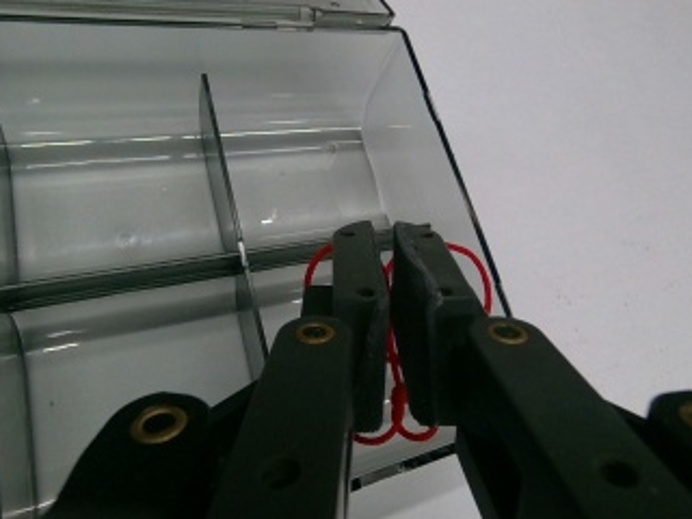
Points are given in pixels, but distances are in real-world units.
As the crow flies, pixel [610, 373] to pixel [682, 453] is 0.140 m.
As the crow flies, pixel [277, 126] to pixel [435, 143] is 0.062 m.
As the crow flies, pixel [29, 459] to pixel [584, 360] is 0.181 m.
